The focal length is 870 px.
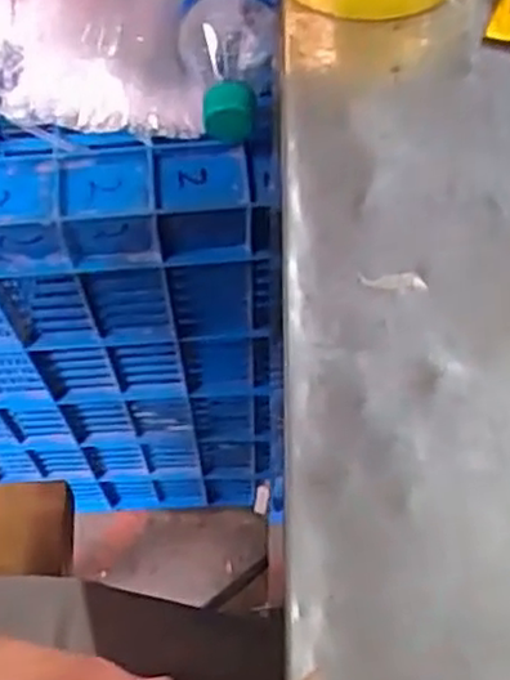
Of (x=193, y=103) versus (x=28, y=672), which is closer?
(x=28, y=672)

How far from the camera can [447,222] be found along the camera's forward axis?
39.9 cm

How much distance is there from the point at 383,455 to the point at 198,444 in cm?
55.3

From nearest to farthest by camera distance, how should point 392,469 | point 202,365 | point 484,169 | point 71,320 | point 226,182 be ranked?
point 392,469 → point 484,169 → point 226,182 → point 71,320 → point 202,365

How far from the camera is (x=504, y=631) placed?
32.0 cm

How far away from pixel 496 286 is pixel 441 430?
0.249ft

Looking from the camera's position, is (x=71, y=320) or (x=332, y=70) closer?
(x=332, y=70)

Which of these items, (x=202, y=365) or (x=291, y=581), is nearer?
(x=291, y=581)

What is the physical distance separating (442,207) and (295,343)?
0.096m

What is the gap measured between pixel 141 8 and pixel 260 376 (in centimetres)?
31.9

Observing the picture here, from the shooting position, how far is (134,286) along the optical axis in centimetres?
61.5

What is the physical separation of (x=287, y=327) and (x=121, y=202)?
20.3 centimetres

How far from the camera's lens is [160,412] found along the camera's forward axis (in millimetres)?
810

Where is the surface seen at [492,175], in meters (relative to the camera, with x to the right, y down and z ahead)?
(0.111, -0.077, 0.410)

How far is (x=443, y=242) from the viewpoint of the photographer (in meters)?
0.395

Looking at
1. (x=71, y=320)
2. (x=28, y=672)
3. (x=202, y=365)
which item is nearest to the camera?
(x=28, y=672)

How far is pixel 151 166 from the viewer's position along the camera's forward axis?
548mm

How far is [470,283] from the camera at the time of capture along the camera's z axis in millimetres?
388

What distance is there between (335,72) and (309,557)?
0.820 feet

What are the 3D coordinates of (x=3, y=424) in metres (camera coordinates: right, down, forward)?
(-0.242, 0.081, 0.830)

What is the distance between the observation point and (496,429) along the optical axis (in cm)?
35.3

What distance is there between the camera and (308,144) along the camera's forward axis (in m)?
0.426

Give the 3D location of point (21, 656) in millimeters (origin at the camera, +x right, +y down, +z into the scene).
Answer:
(-82, 112, 302)
